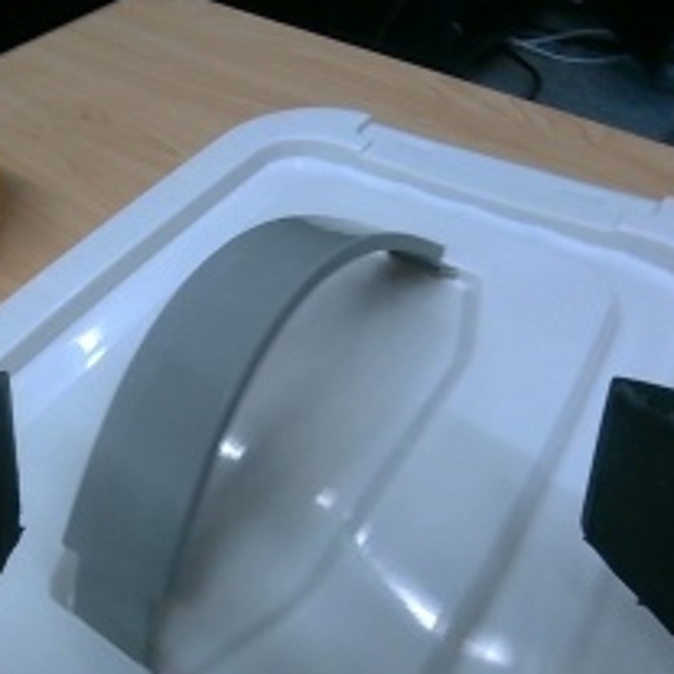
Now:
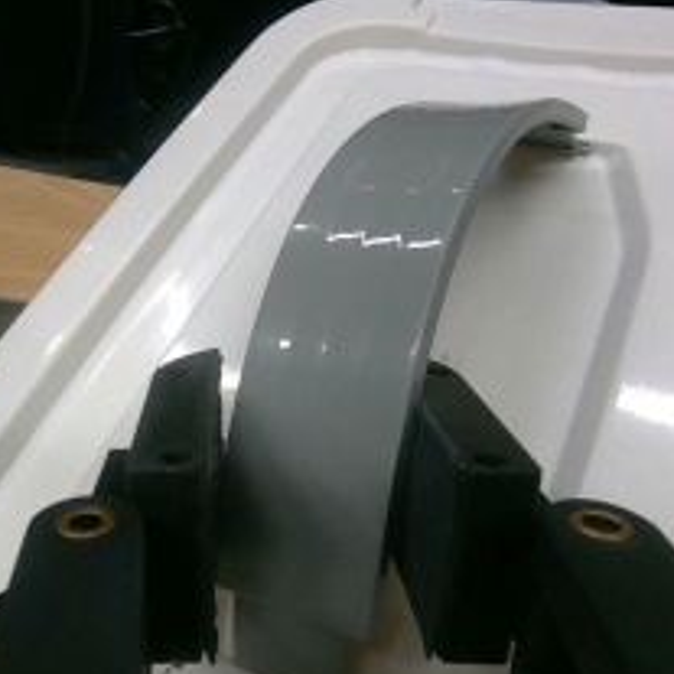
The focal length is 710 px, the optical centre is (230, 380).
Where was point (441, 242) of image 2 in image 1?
moved
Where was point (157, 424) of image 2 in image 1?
on the gripper
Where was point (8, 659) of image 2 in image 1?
on the gripper
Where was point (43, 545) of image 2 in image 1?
on the gripper
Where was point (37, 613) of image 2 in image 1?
on the gripper
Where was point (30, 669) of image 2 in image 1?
on the gripper
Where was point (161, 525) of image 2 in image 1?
on the gripper
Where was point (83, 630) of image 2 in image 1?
on the gripper
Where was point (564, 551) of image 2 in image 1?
on the gripper
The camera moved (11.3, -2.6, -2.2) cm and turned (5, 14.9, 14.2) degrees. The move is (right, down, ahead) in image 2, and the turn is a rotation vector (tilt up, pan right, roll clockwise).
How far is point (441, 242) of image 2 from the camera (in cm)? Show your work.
Match in image 1: it moved, so can't triangulate
Depth ~ 9.4 cm
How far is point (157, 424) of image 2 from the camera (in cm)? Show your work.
Match in image 1: it moves with the camera, so can't triangulate
Depth ~ 8.5 cm
